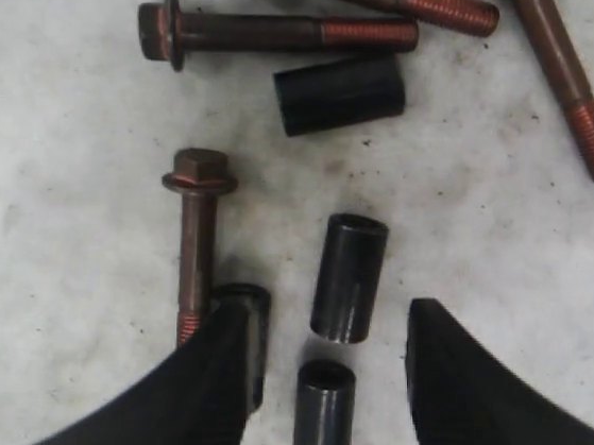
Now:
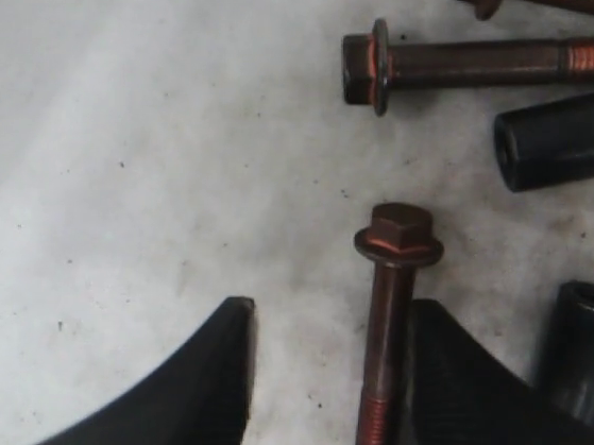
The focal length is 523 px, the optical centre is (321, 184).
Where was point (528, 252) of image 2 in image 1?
[310, 190]
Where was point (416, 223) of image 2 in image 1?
[210, 160]
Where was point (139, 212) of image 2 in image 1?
out of view
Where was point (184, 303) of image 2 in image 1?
[11, 243]
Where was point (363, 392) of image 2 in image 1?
[176, 313]
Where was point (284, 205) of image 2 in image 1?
[103, 152]
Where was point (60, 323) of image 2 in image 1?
out of view
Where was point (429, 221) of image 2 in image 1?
[224, 160]
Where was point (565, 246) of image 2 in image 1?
[338, 185]
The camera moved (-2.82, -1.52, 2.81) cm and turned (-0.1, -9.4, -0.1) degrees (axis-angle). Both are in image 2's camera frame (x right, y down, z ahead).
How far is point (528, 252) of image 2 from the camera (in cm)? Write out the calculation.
Match in image 1: (310, 190)
Lens distortion: small
Without the rotation = (310, 190) rotated by (0.1, 9.4, 0.1) degrees = (396, 189)
Shift in x = 396 − 528 = -132 px
Pixels from centre = 396 − 321 = 75 px
Depth = (focal length × move right − pixels from centre × move ahead) ÷ shift = (523 × (-2.82) − 75 × 2.81) ÷ (-132) = (-1474.86 − 210.75) ÷ (-132) = -1685.61 ÷ (-132) = 12.8 cm
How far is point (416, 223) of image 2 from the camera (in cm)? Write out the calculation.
Match in image 1: (210, 160)
Lens distortion: small
Without the rotation = (210, 160) rotated by (0.1, 9.4, 0.1) degrees = (297, 159)
Shift in x = 297 − 416 = -119 px
Pixels from centre = 297 − 321 = -24 px
Depth = (focal length × move right − pixels from centre × move ahead) ÷ shift = (523 × (-2.82) − (-24) × 2.81) ÷ (-119) = (-1474.86 − (-67.44)) ÷ (-119) = -1407.42 ÷ (-119) = 11.8 cm
